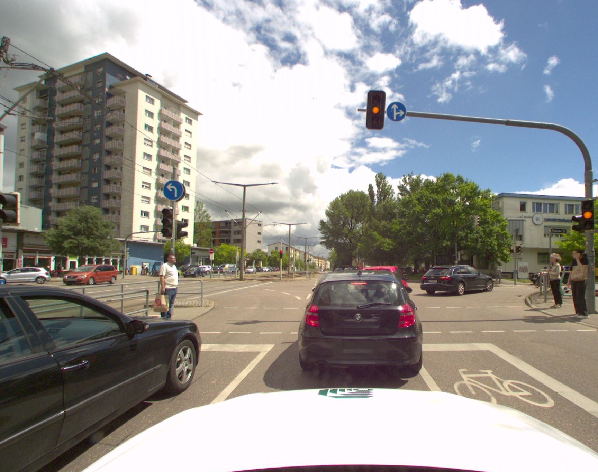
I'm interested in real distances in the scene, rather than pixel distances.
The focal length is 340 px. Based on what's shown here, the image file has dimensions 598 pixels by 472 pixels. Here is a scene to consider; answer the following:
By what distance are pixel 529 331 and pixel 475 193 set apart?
31386 mm

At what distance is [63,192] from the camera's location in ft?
240

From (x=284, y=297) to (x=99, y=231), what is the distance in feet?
134

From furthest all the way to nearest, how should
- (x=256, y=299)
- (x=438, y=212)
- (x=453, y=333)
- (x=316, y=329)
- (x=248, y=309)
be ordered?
(x=438, y=212) > (x=256, y=299) > (x=248, y=309) > (x=453, y=333) > (x=316, y=329)

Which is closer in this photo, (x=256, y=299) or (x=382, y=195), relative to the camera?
(x=256, y=299)

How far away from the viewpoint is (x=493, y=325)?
734 centimetres

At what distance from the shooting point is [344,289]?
5819mm

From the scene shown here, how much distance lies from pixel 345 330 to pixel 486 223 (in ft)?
118

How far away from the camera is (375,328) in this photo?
13.2 ft

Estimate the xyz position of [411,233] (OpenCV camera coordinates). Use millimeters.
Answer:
(15390, -359, 43853)

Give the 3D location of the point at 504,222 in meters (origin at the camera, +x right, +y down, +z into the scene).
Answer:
(22.48, -1.47, 34.25)

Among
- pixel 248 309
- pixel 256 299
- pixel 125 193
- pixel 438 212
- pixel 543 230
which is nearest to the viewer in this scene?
pixel 248 309

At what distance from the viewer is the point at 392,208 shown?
158 feet

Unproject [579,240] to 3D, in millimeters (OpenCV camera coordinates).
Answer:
(35064, 391, 37835)

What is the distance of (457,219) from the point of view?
3406 centimetres

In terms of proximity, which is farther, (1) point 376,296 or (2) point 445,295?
(2) point 445,295

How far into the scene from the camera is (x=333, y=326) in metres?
4.20

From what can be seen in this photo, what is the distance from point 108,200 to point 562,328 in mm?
76400

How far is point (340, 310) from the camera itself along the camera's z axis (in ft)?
13.7

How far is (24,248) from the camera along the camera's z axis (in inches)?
1967

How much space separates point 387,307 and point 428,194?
37.0 meters

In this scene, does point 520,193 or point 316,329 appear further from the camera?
point 520,193

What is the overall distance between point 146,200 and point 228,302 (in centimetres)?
6247
